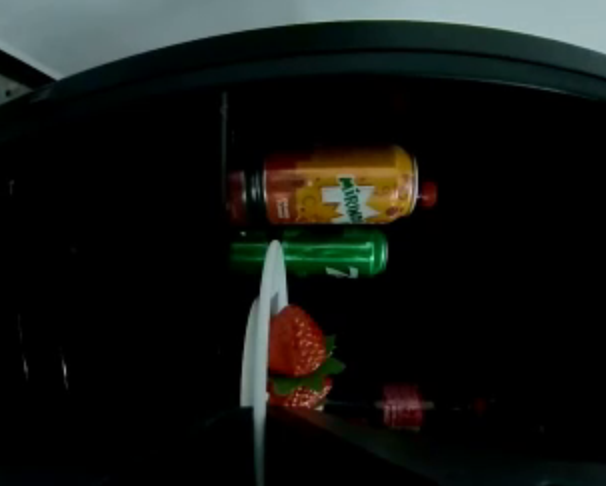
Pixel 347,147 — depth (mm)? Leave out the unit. 200
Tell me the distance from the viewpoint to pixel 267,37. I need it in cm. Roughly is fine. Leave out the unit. 13
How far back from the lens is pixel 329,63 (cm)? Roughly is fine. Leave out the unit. 13
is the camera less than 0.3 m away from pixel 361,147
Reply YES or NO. YES
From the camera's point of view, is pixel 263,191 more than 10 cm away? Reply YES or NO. YES
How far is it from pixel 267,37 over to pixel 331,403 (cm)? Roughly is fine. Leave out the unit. 31
